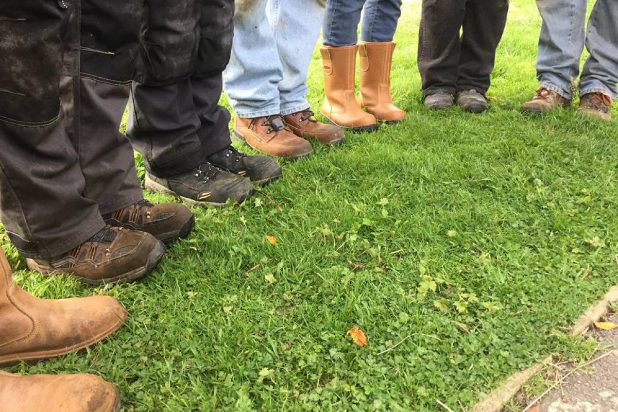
sensor-to-tan rigger boot near (343, 90) distance (meters): 1.98
dist the brown work boot near (106, 257) to the black hiking boot near (203, 186) (meters): 0.35
the black hiking boot near (203, 186) vs pixel (556, 273) closest: pixel (556, 273)
viewer distance to the brown work boot near (106, 257) (meters): 1.24
the tan rigger boot near (343, 90) / pixel (409, 181) distance (meters): 0.50
depth of pixel (167, 74) (meters): 1.38
